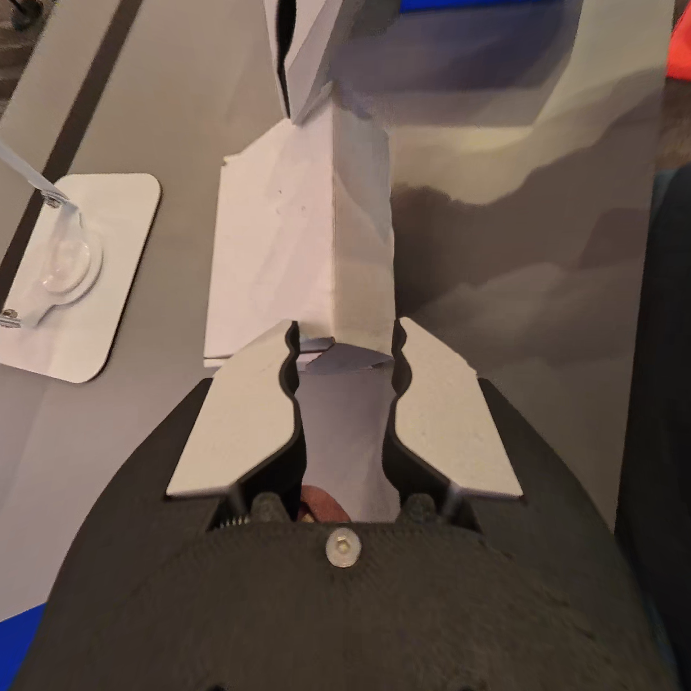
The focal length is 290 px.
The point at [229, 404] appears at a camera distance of 8.2cm.
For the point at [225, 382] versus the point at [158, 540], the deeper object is the point at [225, 382].
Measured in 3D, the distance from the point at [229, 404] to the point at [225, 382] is 1.0cm.
